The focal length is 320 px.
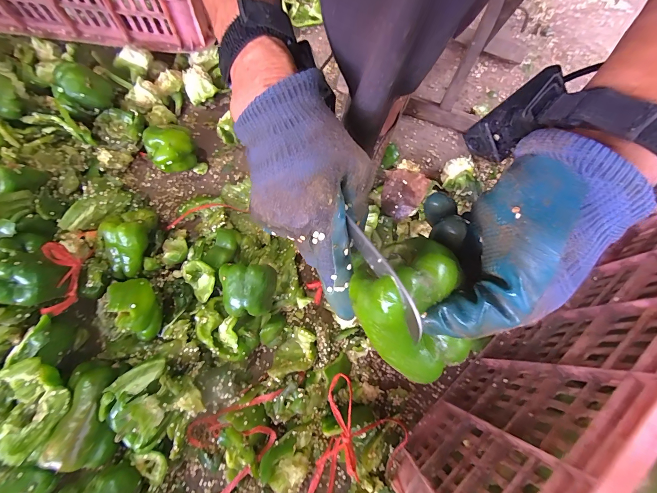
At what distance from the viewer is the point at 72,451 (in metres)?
0.354

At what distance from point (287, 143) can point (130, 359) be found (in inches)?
15.75

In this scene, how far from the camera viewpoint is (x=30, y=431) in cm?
35.1

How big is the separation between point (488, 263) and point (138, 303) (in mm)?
408

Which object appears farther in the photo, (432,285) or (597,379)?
(597,379)

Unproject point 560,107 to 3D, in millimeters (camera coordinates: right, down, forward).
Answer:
(142, -85, 197)

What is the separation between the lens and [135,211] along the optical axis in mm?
488

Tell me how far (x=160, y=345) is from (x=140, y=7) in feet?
1.617

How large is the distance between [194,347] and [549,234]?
0.418 metres

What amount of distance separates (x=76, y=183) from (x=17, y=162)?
0.069 m

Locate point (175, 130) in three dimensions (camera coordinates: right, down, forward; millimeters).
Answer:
(-230, -175, 480)

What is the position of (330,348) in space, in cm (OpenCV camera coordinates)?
(0.4, 14.6, 44.6)

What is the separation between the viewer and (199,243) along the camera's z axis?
475mm

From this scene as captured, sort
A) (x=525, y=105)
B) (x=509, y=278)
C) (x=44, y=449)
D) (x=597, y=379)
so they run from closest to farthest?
(x=509, y=278)
(x=525, y=105)
(x=597, y=379)
(x=44, y=449)

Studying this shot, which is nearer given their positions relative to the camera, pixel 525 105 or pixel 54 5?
pixel 525 105

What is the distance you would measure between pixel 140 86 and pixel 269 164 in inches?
17.29

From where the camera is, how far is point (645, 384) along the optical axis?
21.1 cm

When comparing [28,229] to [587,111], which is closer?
[587,111]

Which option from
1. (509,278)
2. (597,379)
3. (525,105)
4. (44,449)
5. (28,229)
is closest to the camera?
(509,278)

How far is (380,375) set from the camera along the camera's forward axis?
17.92 inches

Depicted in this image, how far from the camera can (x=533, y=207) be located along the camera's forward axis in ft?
0.579

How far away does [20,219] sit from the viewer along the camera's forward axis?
441 mm

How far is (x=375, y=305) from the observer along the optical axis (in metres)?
0.179
